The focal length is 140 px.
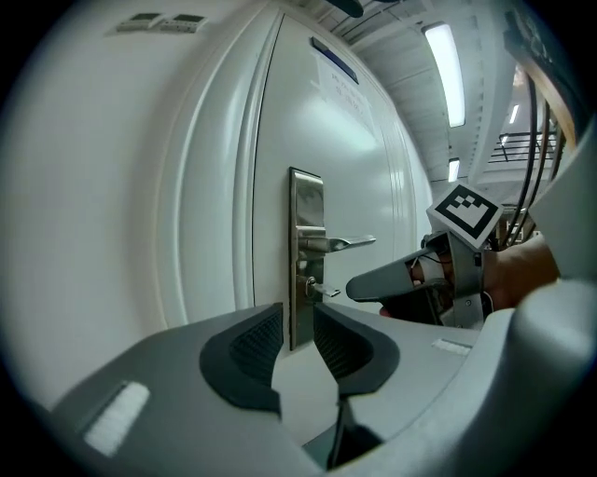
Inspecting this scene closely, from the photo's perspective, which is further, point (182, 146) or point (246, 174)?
point (246, 174)

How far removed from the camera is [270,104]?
0.194 m

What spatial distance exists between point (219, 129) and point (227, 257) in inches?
6.33

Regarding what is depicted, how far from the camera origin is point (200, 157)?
5.07 inches

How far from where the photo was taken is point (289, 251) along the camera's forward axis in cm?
21.9

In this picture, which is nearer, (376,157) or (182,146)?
(182,146)

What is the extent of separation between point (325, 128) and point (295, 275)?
32.0 cm

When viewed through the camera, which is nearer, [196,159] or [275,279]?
[196,159]

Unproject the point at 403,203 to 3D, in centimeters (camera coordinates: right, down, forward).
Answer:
(53.3, -15.7, 60.8)

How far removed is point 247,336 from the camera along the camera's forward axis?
6.8 cm

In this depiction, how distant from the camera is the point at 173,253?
115mm

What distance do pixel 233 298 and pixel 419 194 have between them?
1598mm

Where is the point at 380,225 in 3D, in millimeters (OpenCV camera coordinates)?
(269, -28, 424)

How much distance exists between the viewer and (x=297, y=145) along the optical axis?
0.228m

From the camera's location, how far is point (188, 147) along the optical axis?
4.65 inches

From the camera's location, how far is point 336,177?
0.949 feet

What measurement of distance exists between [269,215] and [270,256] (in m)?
0.059
